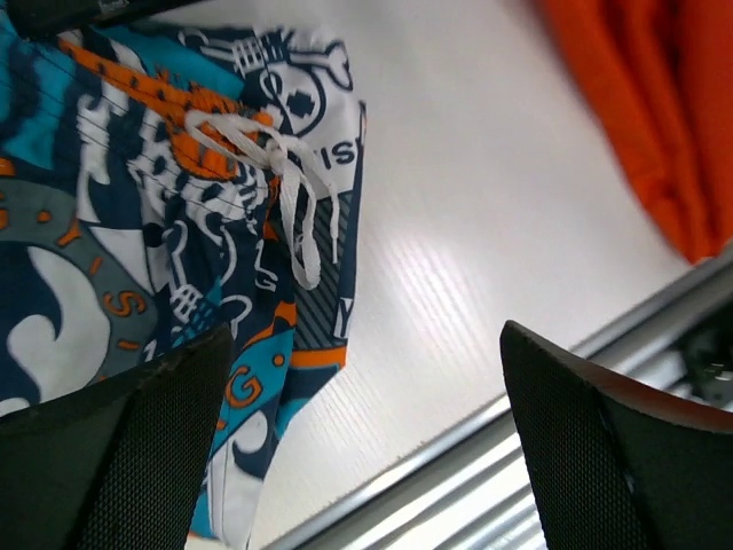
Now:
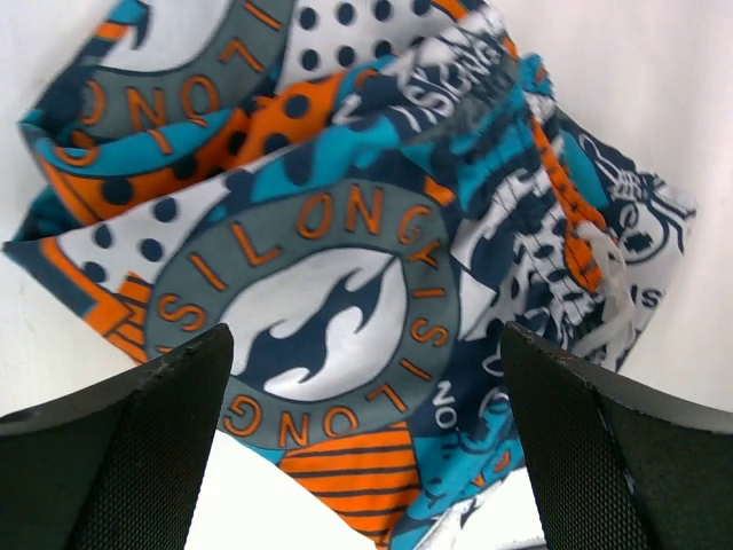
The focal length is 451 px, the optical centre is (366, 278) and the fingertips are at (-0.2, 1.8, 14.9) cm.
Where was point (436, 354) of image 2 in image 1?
[145, 320]
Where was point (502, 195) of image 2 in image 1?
[88, 133]
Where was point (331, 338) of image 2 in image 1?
[25, 358]
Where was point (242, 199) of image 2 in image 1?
out of view
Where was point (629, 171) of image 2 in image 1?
[248, 38]
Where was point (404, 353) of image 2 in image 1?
[119, 334]
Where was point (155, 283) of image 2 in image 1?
out of view
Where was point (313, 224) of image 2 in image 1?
out of view
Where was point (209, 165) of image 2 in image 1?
out of view
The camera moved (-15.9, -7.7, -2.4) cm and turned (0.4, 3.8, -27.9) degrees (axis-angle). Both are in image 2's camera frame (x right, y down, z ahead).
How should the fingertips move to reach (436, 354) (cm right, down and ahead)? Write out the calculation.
In image 1: (145, 320)
Lens distortion: small
Corrected for the turn = (145, 320) rotated by (-0.4, -3.8, 27.9) degrees = (113, 205)
Disparity in x = 113 - 436 = -323 px
Pixels from centre = 113 - 366 = -253 px
Depth = (focal length × move right - pixels from centre × move ahead) / disparity = (451 × (-15.9) - (-253) × (-2.4)) / (-323) = (-7170.9 - 607.2) / (-323) = -7778.1 / (-323) = 24.1 cm
Right of the camera = (x - centre x) × depth / focal length = (436 - 366) × 24.1 / 451 = 3.7 cm
Down from the camera = (y - centre y) × depth / focal length = (354 - 278) × 24.1 / 451 = 4.1 cm
Offset = (right, down, depth) - fingertips = (3.7, 4.1, 24.1) - (-0.2, 1.8, 14.9) = (3.9, 2.3, 9.2) cm
Is that point where the fingertips would close? no
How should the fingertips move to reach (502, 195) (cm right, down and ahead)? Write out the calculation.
In image 1: (88, 133)
Lens distortion: small
Corrected for the turn = (88, 133) rotated by (-0.4, -3.8, 27.9) degrees = (152, 7)
Disparity in x = 152 - 502 = -350 px
Pixels from centre = 152 - 366 = -214 px
Depth = (focal length × move right - pixels from centre × move ahead) / disparity = (451 × (-15.9) - (-214) × (-2.4)) / (-350) = (-7170.9 - 513.6) / (-350) = -7684.5 / (-350) = 22.0 cm
Right of the camera = (x - centre x) × depth / focal length = (502 - 366) × 22.0 / 451 = 6.6 cm
Down from the camera = (y - centre y) × depth / focal length = (195 - 278) × 22.0 / 451 = -4.0 cm
Offset = (right, down, depth) - fingertips = (6.6, -4.0, 22.0) - (-0.2, 1.8, 14.9) = (6.8, -5.8, 7.1) cm
Is that point where the fingertips would close? no
